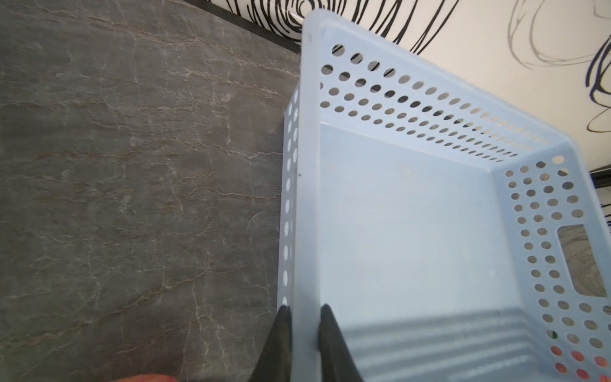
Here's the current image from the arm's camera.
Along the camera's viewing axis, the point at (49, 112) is 12.8 cm out.
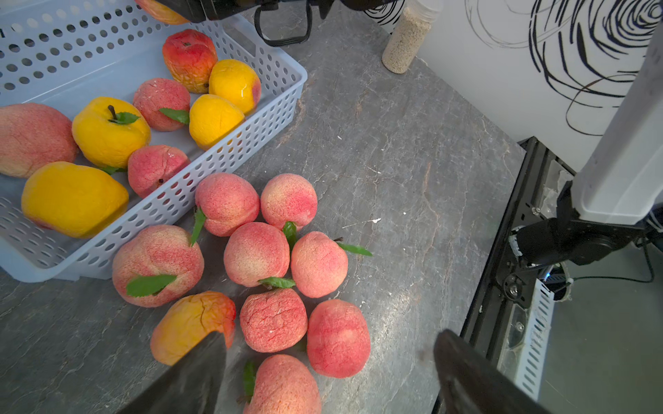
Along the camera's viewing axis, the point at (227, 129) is 28.1 cm out.
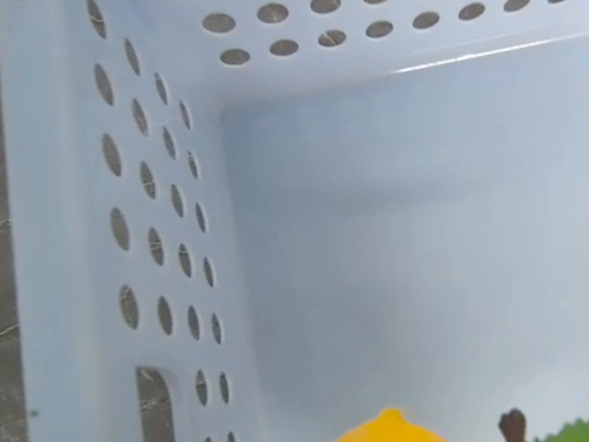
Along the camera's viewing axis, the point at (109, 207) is 12.7 cm out.
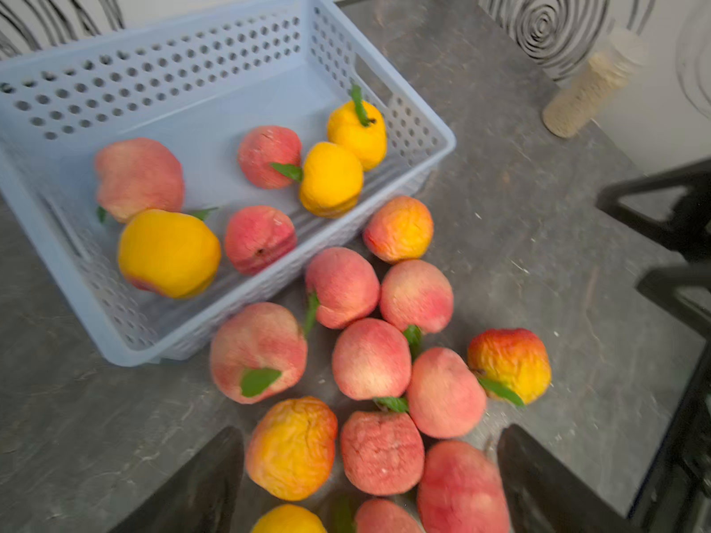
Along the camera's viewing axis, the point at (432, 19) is 52.3 cm out.
